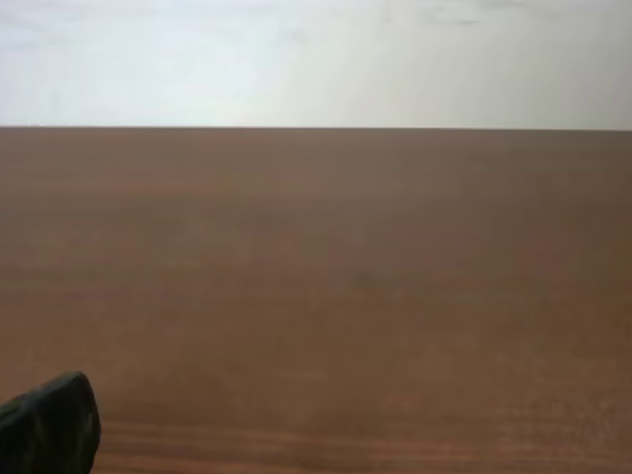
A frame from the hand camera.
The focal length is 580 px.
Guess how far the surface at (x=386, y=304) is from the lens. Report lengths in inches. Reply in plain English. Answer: The depth is 14.8 inches.
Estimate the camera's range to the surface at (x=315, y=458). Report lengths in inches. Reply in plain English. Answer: Looks like 11.2 inches.
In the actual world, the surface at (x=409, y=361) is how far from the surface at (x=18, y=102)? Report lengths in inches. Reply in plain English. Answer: The distance is about 21.0 inches.
